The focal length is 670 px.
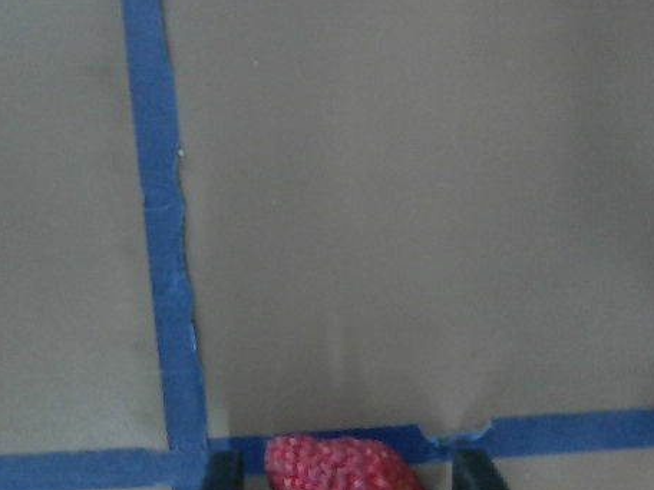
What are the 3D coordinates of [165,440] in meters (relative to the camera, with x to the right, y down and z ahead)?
(-0.038, 0.046, 0.155)

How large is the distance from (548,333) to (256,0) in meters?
0.099

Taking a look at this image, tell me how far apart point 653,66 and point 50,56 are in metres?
0.132

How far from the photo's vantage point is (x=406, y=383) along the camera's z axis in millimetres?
155

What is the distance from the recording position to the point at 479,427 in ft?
0.513

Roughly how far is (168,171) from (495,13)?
8.0 centimetres

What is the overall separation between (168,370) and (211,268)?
0.086 ft

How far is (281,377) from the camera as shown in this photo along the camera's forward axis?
15.4 cm

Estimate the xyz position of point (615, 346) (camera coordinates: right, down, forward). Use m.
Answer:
(0.066, 0.023, 0.155)

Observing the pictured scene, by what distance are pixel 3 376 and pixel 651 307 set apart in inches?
5.92

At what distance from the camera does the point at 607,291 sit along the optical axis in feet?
0.504

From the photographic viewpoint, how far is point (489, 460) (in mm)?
150

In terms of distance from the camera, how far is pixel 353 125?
0.149 m

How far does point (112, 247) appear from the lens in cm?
15.0

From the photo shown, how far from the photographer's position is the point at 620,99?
0.149m

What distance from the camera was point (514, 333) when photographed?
15.4 cm

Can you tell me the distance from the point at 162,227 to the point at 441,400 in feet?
0.248

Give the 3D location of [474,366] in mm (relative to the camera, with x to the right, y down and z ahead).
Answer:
(34, 28, 155)
